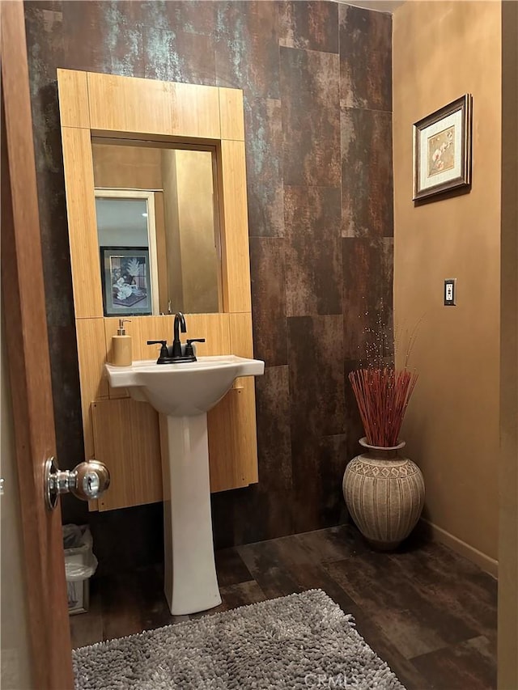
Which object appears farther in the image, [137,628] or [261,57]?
[261,57]

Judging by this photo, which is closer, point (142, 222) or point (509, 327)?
point (509, 327)

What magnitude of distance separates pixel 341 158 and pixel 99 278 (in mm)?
1323

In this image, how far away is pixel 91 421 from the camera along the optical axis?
210 centimetres

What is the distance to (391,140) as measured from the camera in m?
2.63

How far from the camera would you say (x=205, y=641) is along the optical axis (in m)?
1.78

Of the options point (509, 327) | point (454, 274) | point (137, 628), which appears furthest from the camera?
point (454, 274)

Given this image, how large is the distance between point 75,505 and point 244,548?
823 mm

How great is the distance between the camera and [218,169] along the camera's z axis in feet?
7.43

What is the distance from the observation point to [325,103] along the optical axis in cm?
248

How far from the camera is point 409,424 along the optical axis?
2.63m

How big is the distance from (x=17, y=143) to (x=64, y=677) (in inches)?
30.8

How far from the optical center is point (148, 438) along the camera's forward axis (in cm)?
219

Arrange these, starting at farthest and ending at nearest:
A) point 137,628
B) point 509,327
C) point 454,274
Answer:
1. point 454,274
2. point 137,628
3. point 509,327

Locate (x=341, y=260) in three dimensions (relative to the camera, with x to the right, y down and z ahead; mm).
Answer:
(414, -429, 2576)

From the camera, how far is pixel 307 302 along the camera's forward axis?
253 cm

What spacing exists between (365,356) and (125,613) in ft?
5.27

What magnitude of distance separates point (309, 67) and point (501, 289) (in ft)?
6.89

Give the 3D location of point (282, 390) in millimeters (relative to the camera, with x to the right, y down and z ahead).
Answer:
(118, 224, 2523)

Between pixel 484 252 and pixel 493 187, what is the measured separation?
26cm

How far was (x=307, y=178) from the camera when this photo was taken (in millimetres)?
2482

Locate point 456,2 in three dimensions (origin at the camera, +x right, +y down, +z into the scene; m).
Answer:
(0.83, -1.43, 2.14)
